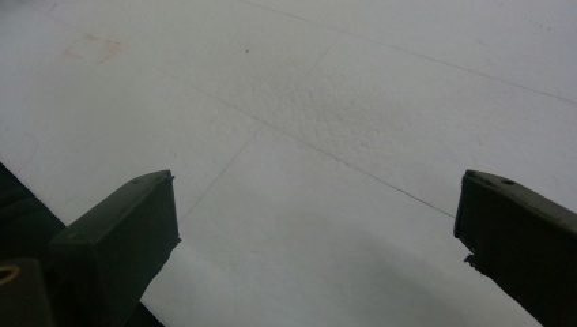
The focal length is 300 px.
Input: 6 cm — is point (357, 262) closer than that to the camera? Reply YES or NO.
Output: NO.
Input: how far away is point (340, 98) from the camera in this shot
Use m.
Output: 0.181 m.
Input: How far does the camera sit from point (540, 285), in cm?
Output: 6.6 cm.
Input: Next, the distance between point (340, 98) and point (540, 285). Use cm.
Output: 13.5 cm.
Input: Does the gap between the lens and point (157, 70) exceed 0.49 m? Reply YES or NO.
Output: NO.
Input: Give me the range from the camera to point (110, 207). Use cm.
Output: 7.0 cm.
